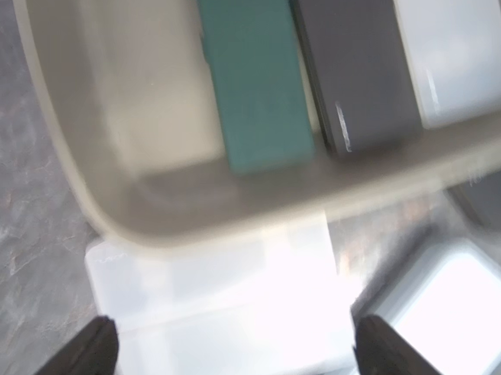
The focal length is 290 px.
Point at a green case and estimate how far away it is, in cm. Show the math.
Position in the image: (249, 39)
Edges: (203, 44), (293, 27)
Size in the image = √((293 − 203)² + (44 − 27)²) = 92 px
Real size ≈ 6.9 cm
Distance = focal length × real size / size in the image = 290 × 6.9 / 92 = 21.8 cm
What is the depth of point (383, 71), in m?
0.221
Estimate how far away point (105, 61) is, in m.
0.250
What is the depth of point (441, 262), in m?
0.232
